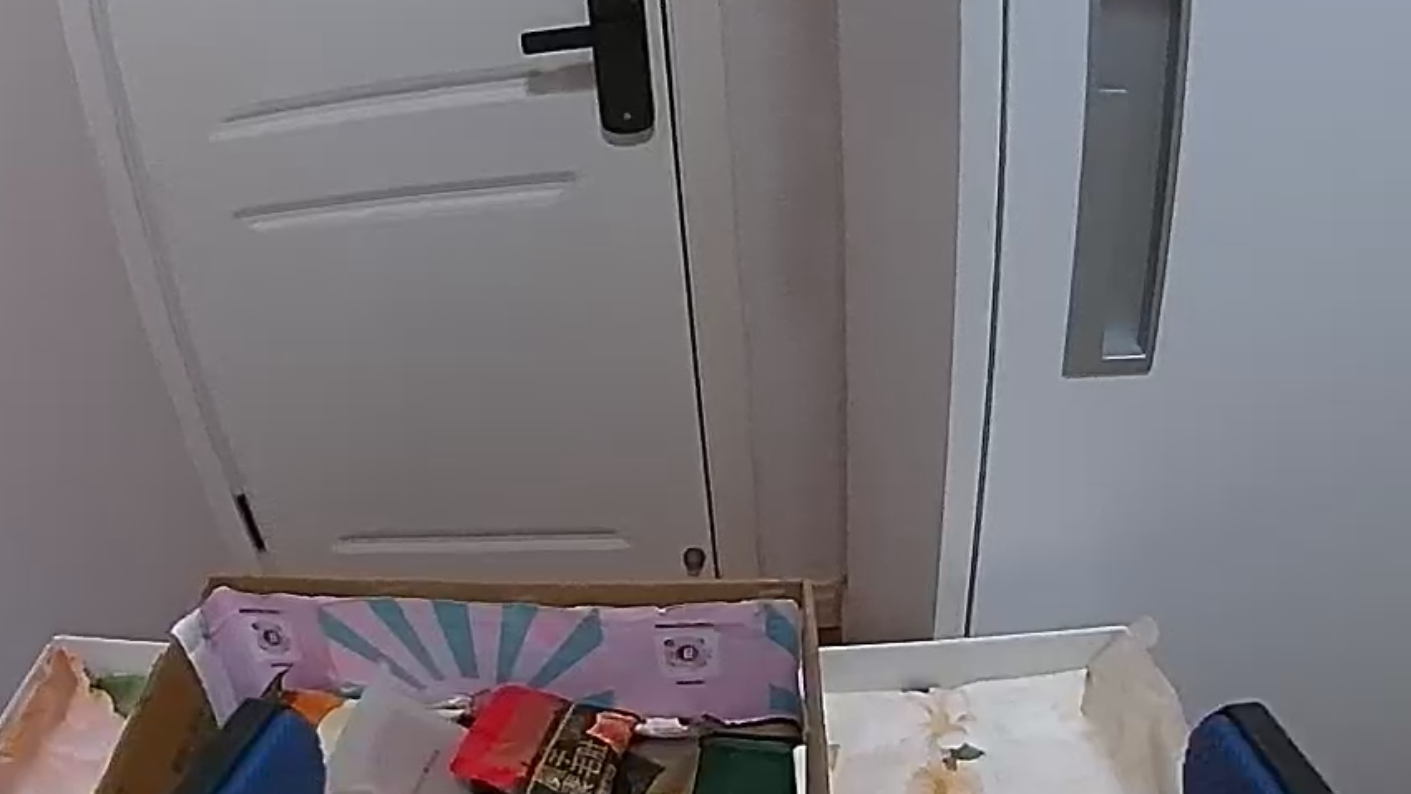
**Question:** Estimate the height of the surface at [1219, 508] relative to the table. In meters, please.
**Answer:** About 0.083 meters.

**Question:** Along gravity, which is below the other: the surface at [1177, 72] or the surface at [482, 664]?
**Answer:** The surface at [482, 664].

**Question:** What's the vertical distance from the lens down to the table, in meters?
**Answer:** About 0.414 meters.

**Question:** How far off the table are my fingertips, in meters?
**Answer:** About 0.313 meters.

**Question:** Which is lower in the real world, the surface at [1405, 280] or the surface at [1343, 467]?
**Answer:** The surface at [1343, 467].

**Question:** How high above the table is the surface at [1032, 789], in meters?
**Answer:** About 0.000 meters.

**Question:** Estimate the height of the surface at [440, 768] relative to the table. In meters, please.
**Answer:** About 0.069 meters.

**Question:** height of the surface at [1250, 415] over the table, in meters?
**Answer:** About 0.143 meters.

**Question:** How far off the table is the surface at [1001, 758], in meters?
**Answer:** About 0.000 meters.

